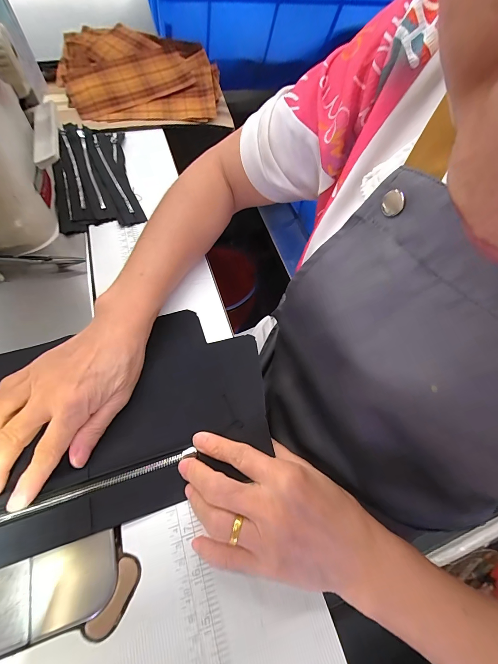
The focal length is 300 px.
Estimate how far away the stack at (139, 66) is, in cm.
47.3
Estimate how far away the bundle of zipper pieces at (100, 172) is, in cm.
38.6
